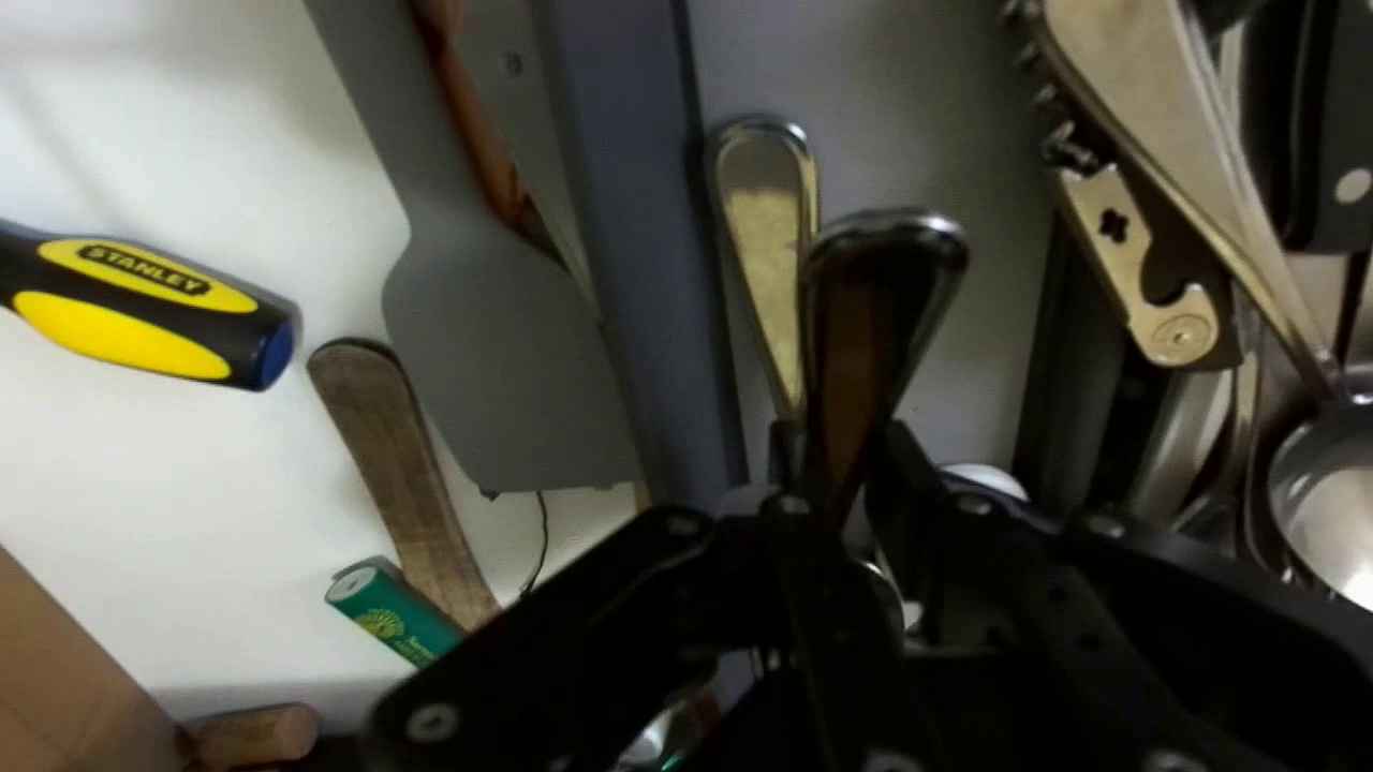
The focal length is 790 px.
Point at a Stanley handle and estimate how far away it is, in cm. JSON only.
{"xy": [151, 306], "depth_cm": 19.0}
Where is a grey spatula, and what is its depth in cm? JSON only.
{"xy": [504, 366], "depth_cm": 20.9}
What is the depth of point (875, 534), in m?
0.157
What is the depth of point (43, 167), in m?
0.192
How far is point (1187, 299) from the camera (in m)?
0.173
